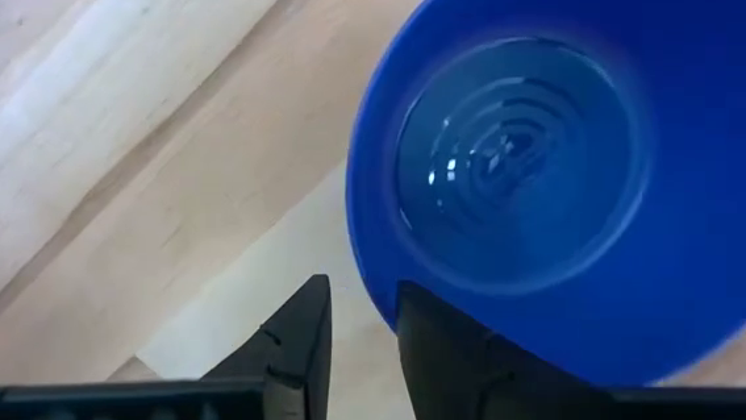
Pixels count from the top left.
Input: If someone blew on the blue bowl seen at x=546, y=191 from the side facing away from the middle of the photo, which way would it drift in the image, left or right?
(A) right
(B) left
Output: B
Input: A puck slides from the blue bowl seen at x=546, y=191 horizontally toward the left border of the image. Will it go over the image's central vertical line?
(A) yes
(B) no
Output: A
